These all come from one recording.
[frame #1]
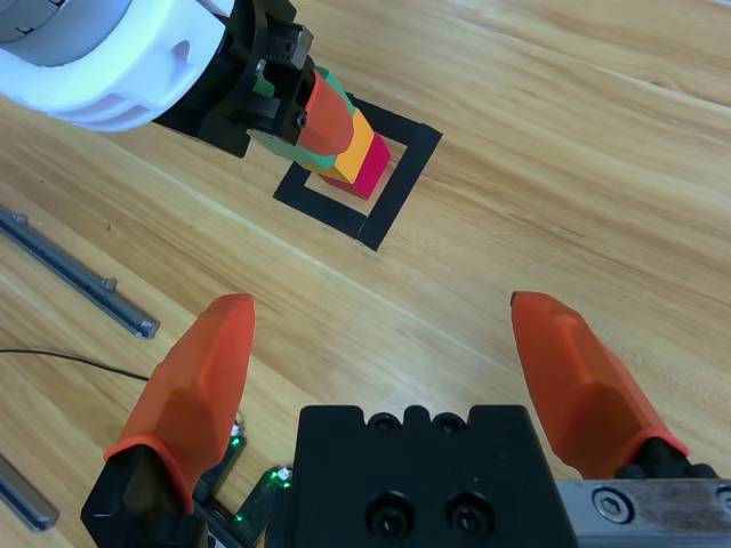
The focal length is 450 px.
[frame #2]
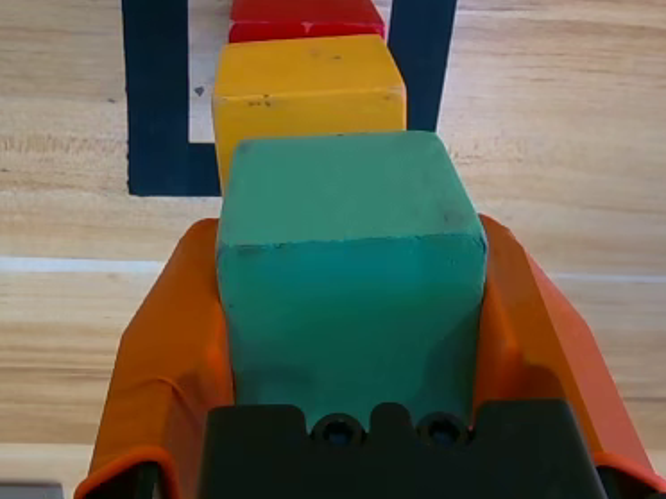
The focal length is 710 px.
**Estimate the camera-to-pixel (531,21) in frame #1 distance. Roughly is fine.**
about 13 in

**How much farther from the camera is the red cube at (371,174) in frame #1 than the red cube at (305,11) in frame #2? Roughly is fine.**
6 in

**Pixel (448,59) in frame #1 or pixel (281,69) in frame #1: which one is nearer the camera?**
pixel (281,69) in frame #1

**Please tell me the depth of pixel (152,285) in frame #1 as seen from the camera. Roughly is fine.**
about 15 in

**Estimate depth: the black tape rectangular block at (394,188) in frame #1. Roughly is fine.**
about 13 in

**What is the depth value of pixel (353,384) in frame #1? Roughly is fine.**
about 13 in

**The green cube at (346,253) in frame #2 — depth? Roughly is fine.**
about 4 in

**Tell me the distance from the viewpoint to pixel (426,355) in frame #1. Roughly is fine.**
about 13 in

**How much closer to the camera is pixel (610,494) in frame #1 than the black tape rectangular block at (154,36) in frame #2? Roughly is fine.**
5 in

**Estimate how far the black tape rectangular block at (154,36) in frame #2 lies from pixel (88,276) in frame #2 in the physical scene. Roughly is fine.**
about 4 in

